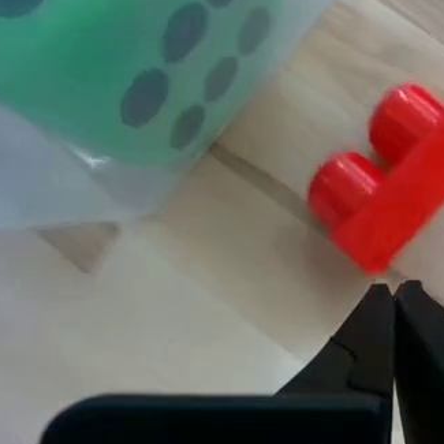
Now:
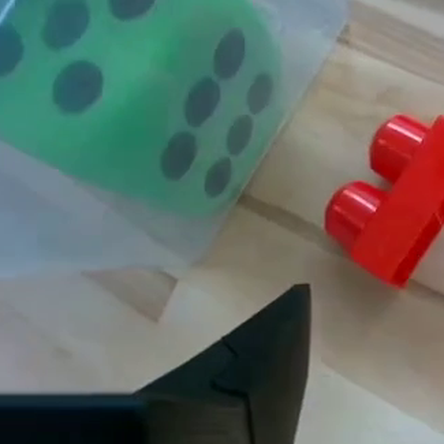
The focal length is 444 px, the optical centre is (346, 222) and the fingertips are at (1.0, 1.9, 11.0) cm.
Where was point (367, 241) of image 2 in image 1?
[355, 224]
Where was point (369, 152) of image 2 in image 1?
[371, 120]
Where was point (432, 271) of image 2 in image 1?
[413, 261]
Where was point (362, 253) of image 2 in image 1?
[346, 235]
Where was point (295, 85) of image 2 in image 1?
[295, 26]
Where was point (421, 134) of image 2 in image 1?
[436, 113]
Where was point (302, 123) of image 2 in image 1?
[294, 68]
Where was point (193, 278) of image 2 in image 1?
[140, 230]
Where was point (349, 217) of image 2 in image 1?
[339, 194]
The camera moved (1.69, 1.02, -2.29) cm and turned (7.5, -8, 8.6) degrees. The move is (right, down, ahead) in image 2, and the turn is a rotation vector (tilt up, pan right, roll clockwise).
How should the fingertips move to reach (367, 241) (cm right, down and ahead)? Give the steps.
In image 1: (355, 224)
Lens distortion: small
Without the rotation = (355, 224) rotated by (-7.5, 8, -8.6) degrees = (422, 277)
Parallax in x = 422 - 367 = 55 px
Pixels from centre = 422 - 346 = 76 px
Depth = (focal length * move right - pixels from centre * move ahead) / parallax = (444 * 1.69 - 76 * (-2.29)) / 55 = (750.36 - (-174.04)) / 55 = 924.4 / 55 = 16.8 cm
Right of the camera = (x - centre x) * depth / focal length = (367 - 346) * 16.8 / 444 = 0.8 cm
Down from the camera = (y - centre y) * depth / focal length = (241 - 222) * 16.8 / 444 = 0.7 cm
From the fingertips = (right, down, depth) - fingertips = (0.8, 0.7, 16.8) - (1.0, 1.9, 11.0) = (-0.2, -1.2, 5.8) cm
Between the fingers? no
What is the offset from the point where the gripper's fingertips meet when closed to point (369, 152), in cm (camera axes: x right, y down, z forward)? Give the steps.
In image 1: (371, 120)
Lens distortion: small
Without the rotation = (371, 120) rotated by (-7.5, 8, -8.6) degrees = (421, 171)
Parallax in x = 421 - 369 = 52 px
Pixels from centre = 421 - 346 = 75 px
Depth = (focal length * move right - pixels from centre * move ahead) / parallax = (444 * 1.69 - 75 * (-2.29)) / 52 = (750.36 - (-171.75)) / 52 = 922.11 / 52 = 17.7 cm
Right of the camera = (x - centre x) * depth / focal length = (369 - 346) * 17.7 / 444 = 0.9 cm
Down from the camera = (y - centre y) * depth / focal length = (152 - 222) * 17.7 / 444 = -2.8 cm
From the fingertips = (right, down, depth) - fingertips = (0.9, -2.8, 17.7) - (1.0, 1.9, 11.0) = (-0.1, -4.7, 6.7) cm
Between the fingers? no
